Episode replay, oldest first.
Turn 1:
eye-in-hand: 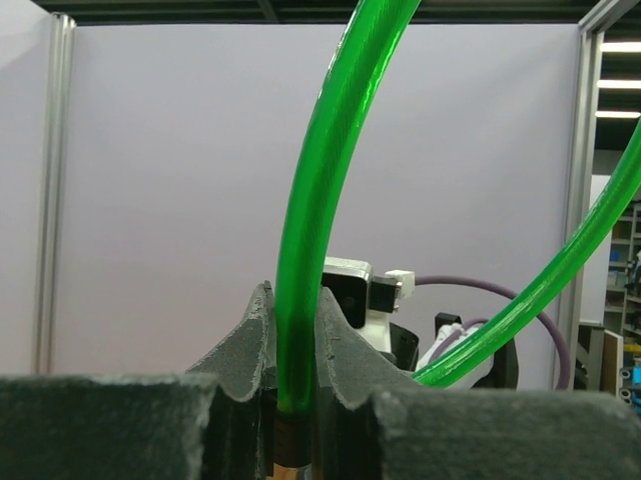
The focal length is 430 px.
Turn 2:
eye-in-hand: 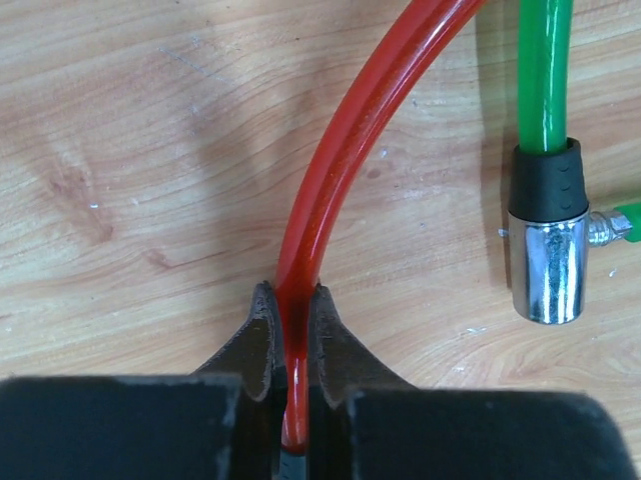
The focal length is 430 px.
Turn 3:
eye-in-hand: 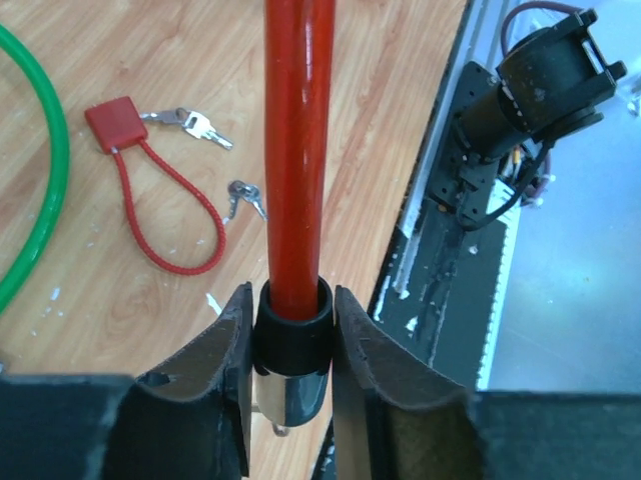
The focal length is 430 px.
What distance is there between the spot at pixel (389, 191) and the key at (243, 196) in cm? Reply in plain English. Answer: The Euclidean distance from the spot at pixel (389, 191) to the key at (243, 196) measures 14 centimeters.
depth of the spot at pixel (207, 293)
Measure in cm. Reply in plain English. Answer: From the viewpoint of this photo, the spot at pixel (207, 293) is 31 centimeters away.
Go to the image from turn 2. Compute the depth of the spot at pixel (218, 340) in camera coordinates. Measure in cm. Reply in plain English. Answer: The spot at pixel (218, 340) sits 16 centimeters from the camera.
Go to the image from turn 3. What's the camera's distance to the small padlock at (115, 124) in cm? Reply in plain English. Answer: From where the picture was taken, the small padlock at (115, 124) is about 29 centimeters away.
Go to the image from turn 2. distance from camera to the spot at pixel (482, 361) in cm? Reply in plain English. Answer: The depth of the spot at pixel (482, 361) is 17 centimeters.
